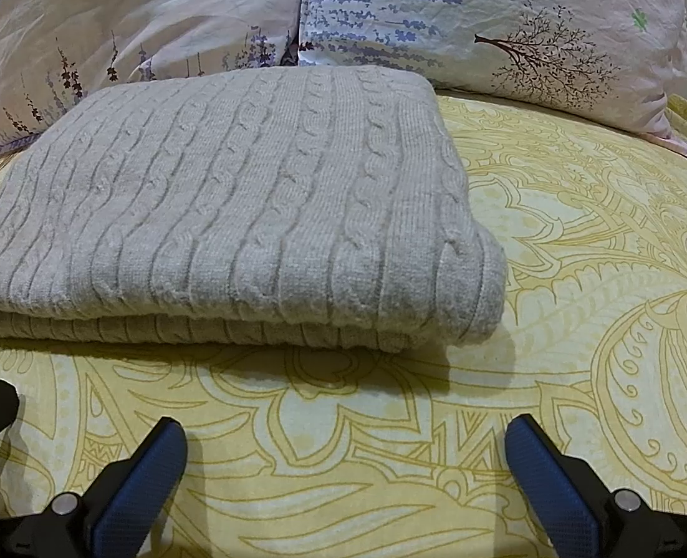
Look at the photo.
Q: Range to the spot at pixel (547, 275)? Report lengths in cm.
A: 15.6 cm.
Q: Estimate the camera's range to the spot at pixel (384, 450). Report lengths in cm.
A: 10.6 cm.
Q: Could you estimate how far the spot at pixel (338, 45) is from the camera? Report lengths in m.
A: 0.281 m.
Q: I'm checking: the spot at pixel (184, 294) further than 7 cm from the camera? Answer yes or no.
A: Yes.
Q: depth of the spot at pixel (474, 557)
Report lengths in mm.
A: 81 mm.
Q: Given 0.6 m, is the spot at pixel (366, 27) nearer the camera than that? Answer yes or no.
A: Yes.
